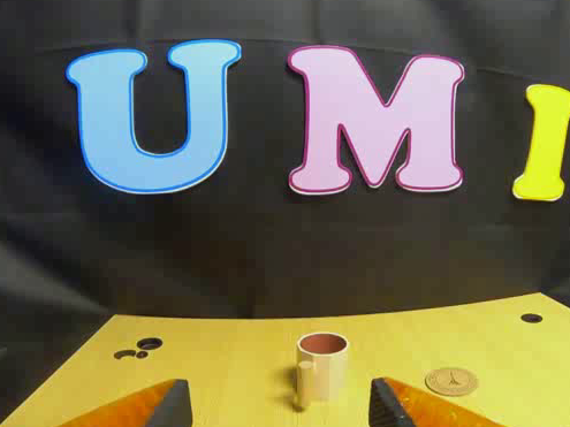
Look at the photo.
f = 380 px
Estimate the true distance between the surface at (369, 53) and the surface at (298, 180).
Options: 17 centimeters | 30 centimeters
30 centimeters
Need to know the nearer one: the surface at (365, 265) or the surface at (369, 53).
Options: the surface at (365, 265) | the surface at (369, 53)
the surface at (369, 53)
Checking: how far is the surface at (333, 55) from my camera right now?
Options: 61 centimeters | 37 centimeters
61 centimeters
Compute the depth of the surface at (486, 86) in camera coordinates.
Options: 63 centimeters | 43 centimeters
63 centimeters
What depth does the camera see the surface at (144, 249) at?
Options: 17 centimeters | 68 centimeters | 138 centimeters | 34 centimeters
68 centimeters
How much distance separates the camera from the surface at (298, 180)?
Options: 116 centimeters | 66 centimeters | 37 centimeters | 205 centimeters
66 centimeters
